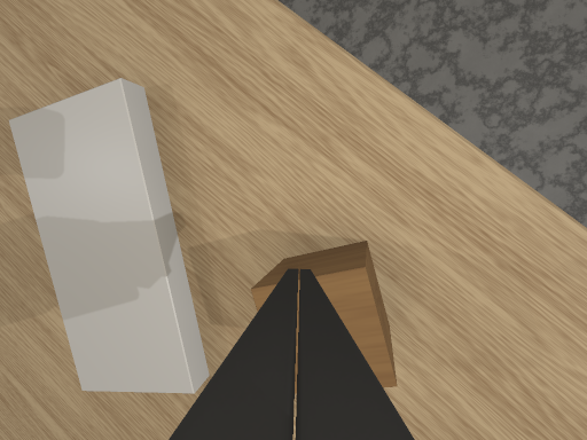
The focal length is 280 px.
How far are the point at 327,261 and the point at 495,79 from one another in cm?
88.1

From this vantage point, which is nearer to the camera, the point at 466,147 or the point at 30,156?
the point at 466,147

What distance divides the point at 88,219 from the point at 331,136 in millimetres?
188

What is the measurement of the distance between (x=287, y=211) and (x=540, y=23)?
3.098ft

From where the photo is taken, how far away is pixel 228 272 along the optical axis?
212 mm

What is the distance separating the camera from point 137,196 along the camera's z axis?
0.198 m

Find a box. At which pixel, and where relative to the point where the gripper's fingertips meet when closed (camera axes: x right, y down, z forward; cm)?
(111, 241), offset (-13.6, -0.5, 10.3)

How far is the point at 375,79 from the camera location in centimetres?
16.8

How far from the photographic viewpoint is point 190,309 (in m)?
0.220

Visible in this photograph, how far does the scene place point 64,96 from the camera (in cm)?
23.0

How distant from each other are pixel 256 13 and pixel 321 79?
6.1 cm

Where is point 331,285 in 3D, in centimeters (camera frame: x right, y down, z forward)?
(1.8, 3.1, 13.2)

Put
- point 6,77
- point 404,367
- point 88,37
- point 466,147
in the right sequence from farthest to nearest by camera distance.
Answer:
point 6,77 → point 88,37 → point 404,367 → point 466,147

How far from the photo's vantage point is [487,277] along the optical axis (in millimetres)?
167

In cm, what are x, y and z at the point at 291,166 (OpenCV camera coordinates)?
(-0.1, -3.5, 18.8)

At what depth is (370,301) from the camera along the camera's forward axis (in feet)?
0.420

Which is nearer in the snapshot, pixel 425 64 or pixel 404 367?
pixel 404 367

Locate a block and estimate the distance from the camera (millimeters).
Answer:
(347, 299), 131 millimeters

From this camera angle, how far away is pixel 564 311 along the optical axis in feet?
0.521
